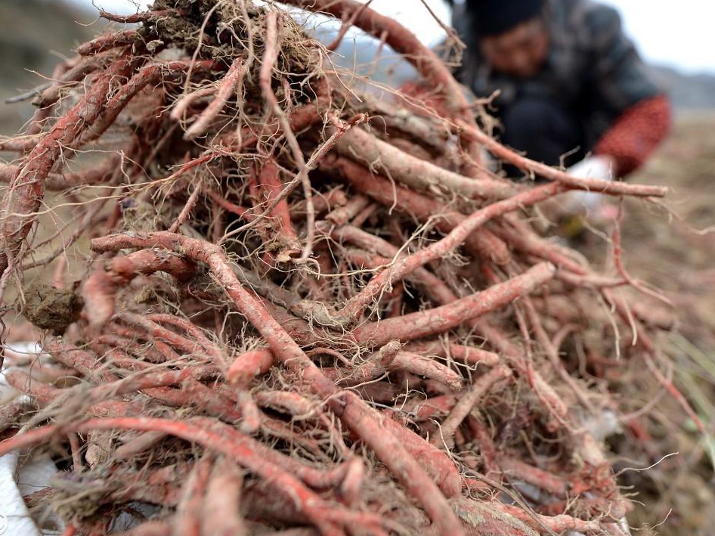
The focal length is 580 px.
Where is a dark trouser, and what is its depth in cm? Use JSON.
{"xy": [542, 133], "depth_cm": 148.7}
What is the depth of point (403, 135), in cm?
87.4
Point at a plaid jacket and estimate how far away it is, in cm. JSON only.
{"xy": [571, 64], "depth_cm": 149.6}
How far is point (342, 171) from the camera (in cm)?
83.1
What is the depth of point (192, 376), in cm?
65.6
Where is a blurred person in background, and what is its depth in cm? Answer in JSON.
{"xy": [554, 71], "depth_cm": 150.3}
